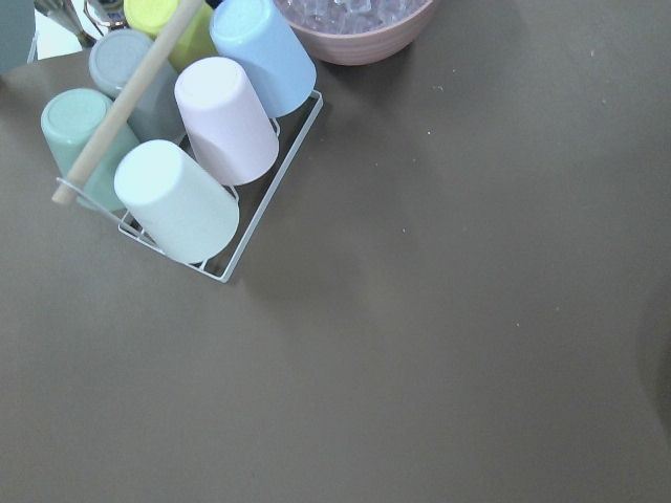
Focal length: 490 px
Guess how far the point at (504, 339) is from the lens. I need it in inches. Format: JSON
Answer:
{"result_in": 17.7}
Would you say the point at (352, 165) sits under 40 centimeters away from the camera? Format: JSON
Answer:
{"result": false}
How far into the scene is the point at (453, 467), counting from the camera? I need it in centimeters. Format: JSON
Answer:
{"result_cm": 42.5}
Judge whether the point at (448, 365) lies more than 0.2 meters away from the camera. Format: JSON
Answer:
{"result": true}
